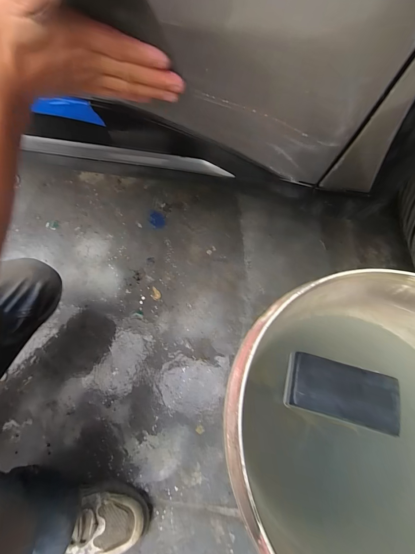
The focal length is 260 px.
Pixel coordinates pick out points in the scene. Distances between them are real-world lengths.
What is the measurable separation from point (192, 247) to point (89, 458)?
521 mm

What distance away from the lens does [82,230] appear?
76.2cm

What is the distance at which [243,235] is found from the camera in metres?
0.744

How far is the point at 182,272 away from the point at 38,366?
0.394 metres

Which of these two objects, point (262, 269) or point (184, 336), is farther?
point (262, 269)

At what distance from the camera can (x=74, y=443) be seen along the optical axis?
1.740 feet

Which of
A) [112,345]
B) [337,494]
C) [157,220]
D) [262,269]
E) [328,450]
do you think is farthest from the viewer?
[157,220]

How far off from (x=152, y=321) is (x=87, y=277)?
0.216 m

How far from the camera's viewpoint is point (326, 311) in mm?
379

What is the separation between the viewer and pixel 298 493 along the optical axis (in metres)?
0.347

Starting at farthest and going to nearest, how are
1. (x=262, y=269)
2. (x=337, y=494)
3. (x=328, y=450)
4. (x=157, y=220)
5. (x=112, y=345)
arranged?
1. (x=157, y=220)
2. (x=262, y=269)
3. (x=112, y=345)
4. (x=328, y=450)
5. (x=337, y=494)

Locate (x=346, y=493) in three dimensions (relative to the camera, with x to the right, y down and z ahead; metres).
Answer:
(0.179, 0.278, 0.340)

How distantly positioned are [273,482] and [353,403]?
0.528ft

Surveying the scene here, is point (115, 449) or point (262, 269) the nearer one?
point (115, 449)

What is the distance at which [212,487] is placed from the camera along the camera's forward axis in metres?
0.498

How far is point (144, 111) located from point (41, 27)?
0.129 meters

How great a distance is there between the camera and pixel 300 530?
1.001ft

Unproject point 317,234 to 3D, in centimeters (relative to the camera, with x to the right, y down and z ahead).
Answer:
(30.7, -11.8, 73.7)

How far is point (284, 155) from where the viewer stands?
0.328 m

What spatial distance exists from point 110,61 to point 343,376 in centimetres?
43.7

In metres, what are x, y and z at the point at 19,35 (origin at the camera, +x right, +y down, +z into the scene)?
(-0.154, -0.197, 0.216)

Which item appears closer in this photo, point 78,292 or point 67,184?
point 78,292

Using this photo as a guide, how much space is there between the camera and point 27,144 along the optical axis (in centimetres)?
40.8
